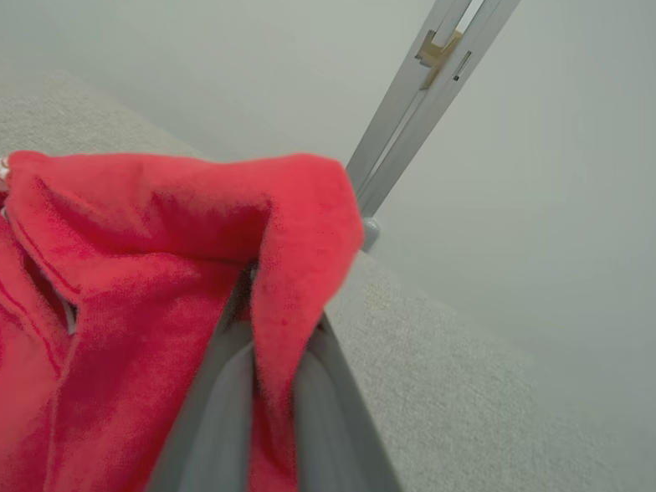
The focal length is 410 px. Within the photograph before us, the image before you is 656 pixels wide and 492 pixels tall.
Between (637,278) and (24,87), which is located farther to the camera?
(637,278)

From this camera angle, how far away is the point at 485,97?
0.54 m

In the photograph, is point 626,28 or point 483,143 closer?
point 626,28

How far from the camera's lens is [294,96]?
606 millimetres

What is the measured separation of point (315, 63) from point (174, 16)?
9.55 inches

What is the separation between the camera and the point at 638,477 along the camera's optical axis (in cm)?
32.9

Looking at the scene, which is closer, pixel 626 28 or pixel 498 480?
pixel 498 480

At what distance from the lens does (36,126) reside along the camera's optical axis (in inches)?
11.28

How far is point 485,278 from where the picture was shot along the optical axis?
0.65 m

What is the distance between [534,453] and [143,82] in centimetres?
72.9

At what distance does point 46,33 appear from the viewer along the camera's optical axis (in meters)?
0.69

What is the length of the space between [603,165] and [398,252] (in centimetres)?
27.8

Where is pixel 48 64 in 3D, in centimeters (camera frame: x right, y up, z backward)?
(-28.2, 18.5, -37.1)

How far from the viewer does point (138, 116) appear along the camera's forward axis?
14.79 inches

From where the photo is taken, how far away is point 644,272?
57.6 centimetres

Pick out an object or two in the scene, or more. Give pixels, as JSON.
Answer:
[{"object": "red garment", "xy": [73, 328]}]

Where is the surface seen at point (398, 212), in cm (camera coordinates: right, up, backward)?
(10.4, 5.1, -64.7)

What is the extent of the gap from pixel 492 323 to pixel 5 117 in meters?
0.67
